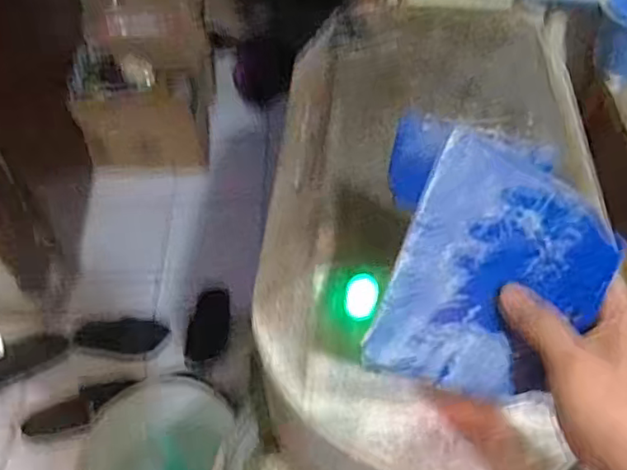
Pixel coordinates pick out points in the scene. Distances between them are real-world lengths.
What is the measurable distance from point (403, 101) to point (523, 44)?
202mm

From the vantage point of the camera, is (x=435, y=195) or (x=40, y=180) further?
(x=40, y=180)

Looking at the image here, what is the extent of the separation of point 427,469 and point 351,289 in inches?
6.92

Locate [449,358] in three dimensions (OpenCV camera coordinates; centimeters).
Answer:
(9.4, 8.5, 42.5)

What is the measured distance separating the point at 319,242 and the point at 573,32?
0.72 meters

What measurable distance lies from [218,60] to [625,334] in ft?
6.78

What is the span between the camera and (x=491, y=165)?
40.0 cm

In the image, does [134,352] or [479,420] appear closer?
[479,420]

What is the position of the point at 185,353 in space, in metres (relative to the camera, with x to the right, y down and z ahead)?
(-0.343, 0.317, 1.667)

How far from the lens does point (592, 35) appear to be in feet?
3.30

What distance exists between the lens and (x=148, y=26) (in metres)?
2.11

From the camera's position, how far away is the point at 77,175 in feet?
6.31

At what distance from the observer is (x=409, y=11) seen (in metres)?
0.83

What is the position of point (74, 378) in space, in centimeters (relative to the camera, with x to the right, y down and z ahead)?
(-63.1, 37.8, 165.5)

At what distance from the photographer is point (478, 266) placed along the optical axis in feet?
1.35

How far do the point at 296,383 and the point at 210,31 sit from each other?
1.85 m

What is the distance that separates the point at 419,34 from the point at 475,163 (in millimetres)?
450

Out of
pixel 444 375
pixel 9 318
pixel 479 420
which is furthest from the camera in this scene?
pixel 9 318

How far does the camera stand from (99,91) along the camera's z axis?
6.199 ft

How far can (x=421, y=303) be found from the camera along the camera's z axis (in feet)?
1.40

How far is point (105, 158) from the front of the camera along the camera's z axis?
1962 mm

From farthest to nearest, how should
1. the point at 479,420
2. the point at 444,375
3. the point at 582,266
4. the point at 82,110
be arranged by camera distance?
the point at 82,110 > the point at 479,420 > the point at 444,375 > the point at 582,266

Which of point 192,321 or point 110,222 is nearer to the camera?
point 192,321
